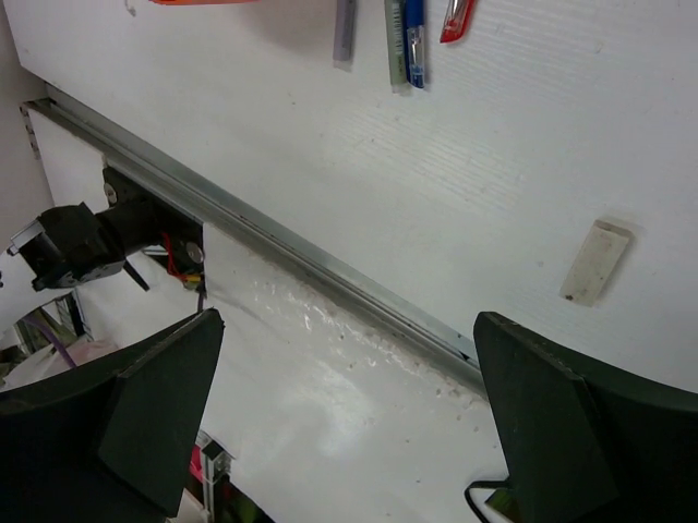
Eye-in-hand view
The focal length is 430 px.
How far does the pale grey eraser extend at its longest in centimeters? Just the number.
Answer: 5.4
